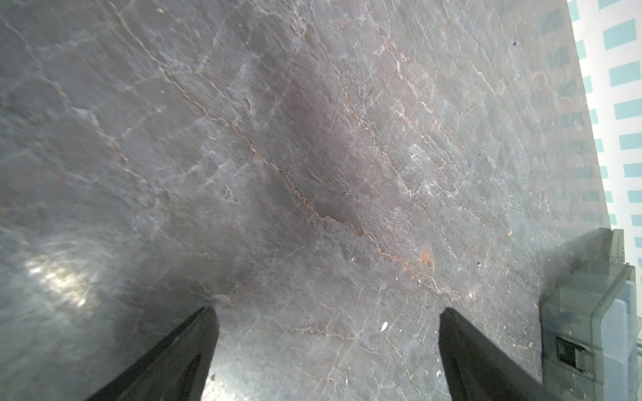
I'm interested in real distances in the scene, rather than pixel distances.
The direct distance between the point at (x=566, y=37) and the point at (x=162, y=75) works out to 524 mm.
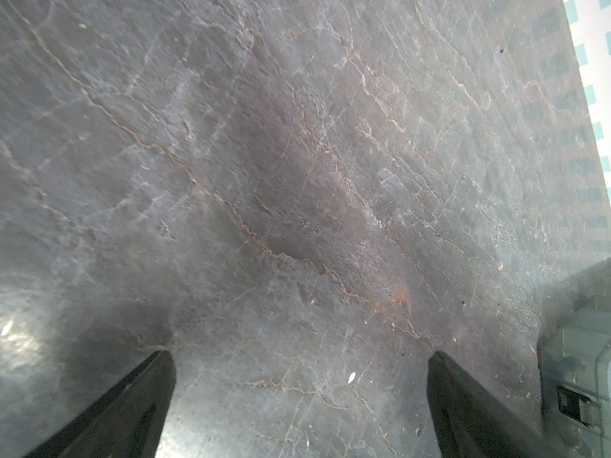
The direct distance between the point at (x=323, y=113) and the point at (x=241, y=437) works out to 161 mm.
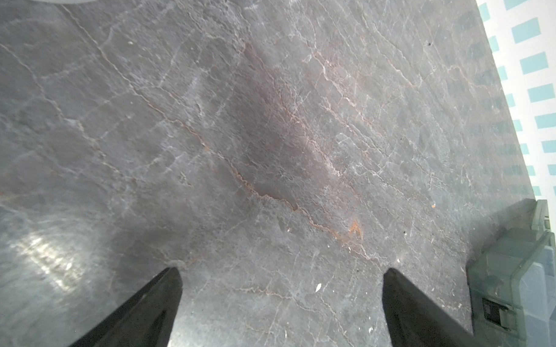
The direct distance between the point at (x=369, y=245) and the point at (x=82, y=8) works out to 255 mm.
